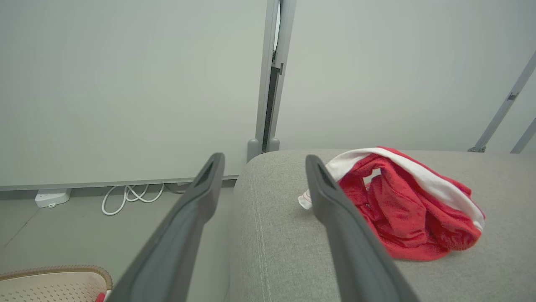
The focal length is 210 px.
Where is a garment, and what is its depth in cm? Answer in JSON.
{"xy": [419, 211], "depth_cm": 22.1}
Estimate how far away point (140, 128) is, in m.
0.62
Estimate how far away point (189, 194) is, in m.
0.08
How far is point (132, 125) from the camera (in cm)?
60.9
